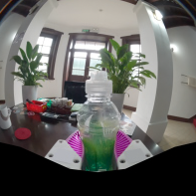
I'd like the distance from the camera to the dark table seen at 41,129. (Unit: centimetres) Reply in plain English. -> The estimated depth of the dark table seen at 41,129 from the camera is 30.4 cm.
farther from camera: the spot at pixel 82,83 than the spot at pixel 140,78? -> Yes.
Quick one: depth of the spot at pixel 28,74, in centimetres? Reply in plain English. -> The estimated depth of the spot at pixel 28,74 from the camera is 49.5 cm.
